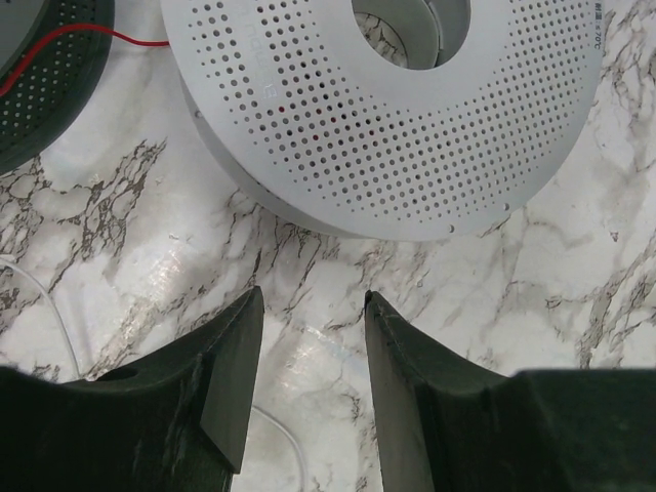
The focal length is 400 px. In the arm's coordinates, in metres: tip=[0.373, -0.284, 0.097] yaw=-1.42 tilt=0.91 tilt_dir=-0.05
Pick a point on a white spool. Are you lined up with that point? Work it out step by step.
White spool: at (354, 144)
Going straight down, the gripper lands at: (285, 285)
Gap right in the picture ≈ 0.017 m
Gap up in the picture ≈ 0.061 m
Picture right, in the arm's axes = (cos(yaw), sin(yaw)) = (cos(-1.42), sin(-1.42)) = (0.150, -0.989)
Picture up, in the arm's axes = (-sin(yaw), cos(yaw)) = (0.989, 0.150)
Move = gap right × picture right + gap up × picture up = 0.017 × (0.150, -0.989) + 0.061 × (0.989, 0.150) = (0.063, -0.008) m
Target = tip + move = (0.373, -0.284) + (0.063, -0.008) = (0.436, -0.292) m
Distance to move = √(0.063² + (-0.008)²) = 0.064 m
Lined up (within 0.02 m)? 0.064 ≥ 0.02, so no
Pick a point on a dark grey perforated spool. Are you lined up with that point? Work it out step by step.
Dark grey perforated spool: at (55, 87)
Going straight down, the gripper lands at: (285, 285)
Gap right in the picture ≈ -0.110 m
Gap up in the picture ≈ 0.096 m
Picture right, in the arm's axes = (cos(yaw), sin(yaw)) = (cos(-1.42), sin(-1.42)) = (0.150, -0.989)
Picture up, in the arm's axes = (-sin(yaw), cos(yaw)) = (0.989, 0.150)
Move = gap right × picture right + gap up × picture up = -0.110 × (0.150, -0.989) + 0.096 × (0.989, 0.150) = (0.078, 0.123) m
Target = tip + move = (0.373, -0.284) + (0.078, 0.123) = (0.451, -0.161) m
Distance to move = √(0.078² + 0.123²) = 0.146 m
Lined up (within 0.02 m)? 0.146 ≥ 0.02, so no
